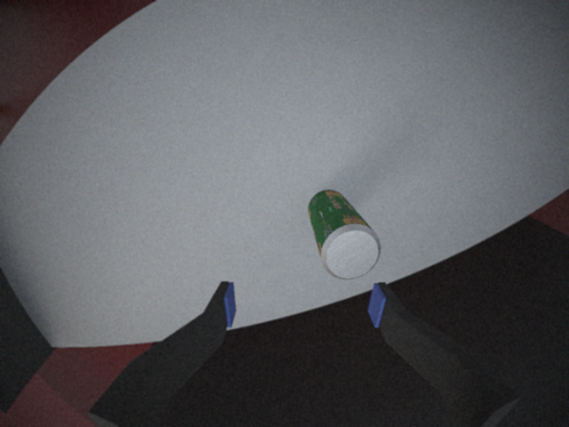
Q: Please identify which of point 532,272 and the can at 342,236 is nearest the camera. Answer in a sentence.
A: Depth-wise, of point 532,272 and the can at 342,236, the nearer is the can at 342,236.
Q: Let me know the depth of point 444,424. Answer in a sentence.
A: Seen from the camera, point 444,424 lies at a depth of 0.329 metres.
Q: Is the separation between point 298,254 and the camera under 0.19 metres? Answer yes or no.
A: No
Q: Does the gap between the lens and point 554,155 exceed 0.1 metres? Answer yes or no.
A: Yes
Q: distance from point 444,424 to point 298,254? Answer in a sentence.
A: Point 444,424 and point 298,254 sit about 0.514 metres from each other.
